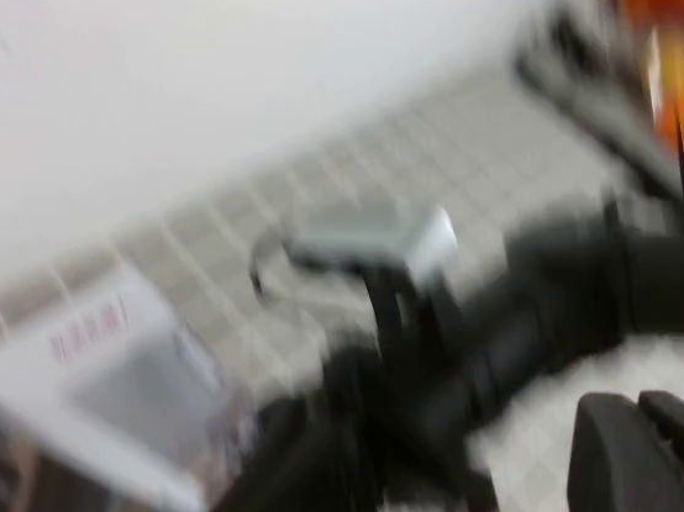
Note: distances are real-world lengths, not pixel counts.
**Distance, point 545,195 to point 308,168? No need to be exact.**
29 cm

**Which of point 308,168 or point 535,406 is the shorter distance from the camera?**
point 535,406

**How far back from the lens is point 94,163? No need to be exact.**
55 cm

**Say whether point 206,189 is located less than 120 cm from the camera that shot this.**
yes

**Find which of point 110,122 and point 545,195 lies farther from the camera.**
point 545,195

